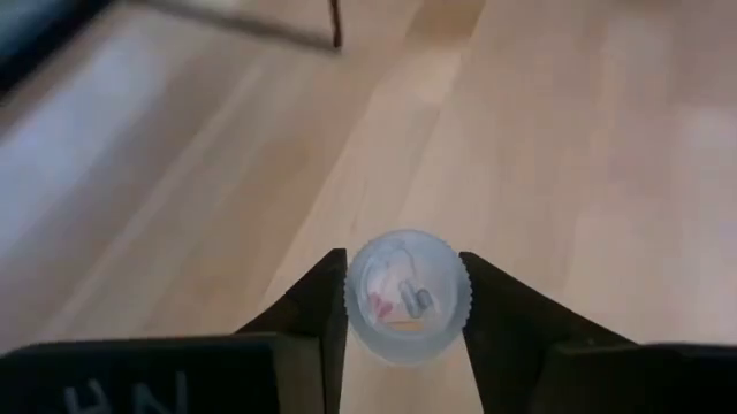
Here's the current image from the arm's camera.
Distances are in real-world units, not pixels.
Distance between the spot at (91,184) and the spot at (434,214) please 214mm
Who is nearer to the camera, the spot at (245,290) or the spot at (91,184)? That's the spot at (245,290).
Which is nearer in depth, the spot at (612,156) or the spot at (544,60)? Going with the spot at (612,156).
Say how far the spot at (612,156) is from the spot at (265,148). approx 220mm
Find the distance between the spot at (245,290) and the spot at (717,124). Best guess: 307mm.
distance from camera to the spot at (265,148)? I'd estimate 246mm.
